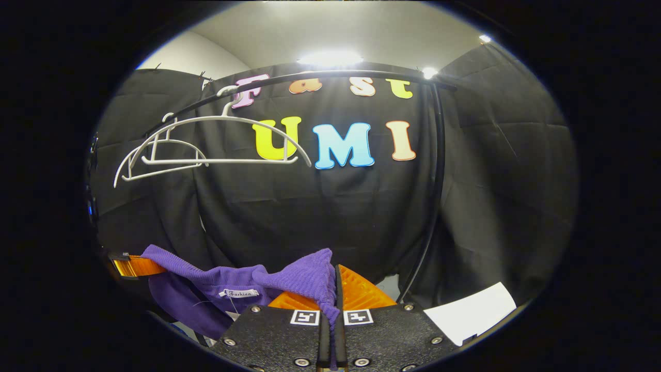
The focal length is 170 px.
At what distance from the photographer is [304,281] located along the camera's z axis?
9.4 cm

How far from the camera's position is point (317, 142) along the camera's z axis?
101.9 cm

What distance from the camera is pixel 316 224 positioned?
103.7 cm

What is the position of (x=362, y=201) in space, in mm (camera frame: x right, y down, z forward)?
(199, 82, 1045)

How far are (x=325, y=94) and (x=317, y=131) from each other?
1.122 feet

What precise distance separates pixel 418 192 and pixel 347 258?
2.374ft

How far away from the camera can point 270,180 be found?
1.009m

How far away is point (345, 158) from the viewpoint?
101.8cm

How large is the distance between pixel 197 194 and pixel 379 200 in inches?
52.59

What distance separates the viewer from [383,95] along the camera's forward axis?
1.005m

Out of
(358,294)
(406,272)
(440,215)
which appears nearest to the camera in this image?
(358,294)

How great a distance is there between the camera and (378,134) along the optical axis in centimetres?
102.4

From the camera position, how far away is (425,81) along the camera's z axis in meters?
0.243

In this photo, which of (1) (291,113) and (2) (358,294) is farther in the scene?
(1) (291,113)

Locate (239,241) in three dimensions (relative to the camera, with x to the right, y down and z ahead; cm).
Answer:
(-66.7, 42.5, 102.1)

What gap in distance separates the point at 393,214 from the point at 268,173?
89.8 centimetres

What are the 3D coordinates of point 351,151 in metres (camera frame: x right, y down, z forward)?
(0.128, -0.279, 1.020)

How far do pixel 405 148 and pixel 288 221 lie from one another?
3.155ft

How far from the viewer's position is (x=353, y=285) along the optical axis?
3.72 inches

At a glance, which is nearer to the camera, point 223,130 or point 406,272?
point 223,130

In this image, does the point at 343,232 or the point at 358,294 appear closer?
the point at 358,294

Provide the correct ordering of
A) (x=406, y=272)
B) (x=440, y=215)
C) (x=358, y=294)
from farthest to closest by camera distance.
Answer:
(x=406, y=272), (x=440, y=215), (x=358, y=294)

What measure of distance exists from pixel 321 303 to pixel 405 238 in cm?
127.2
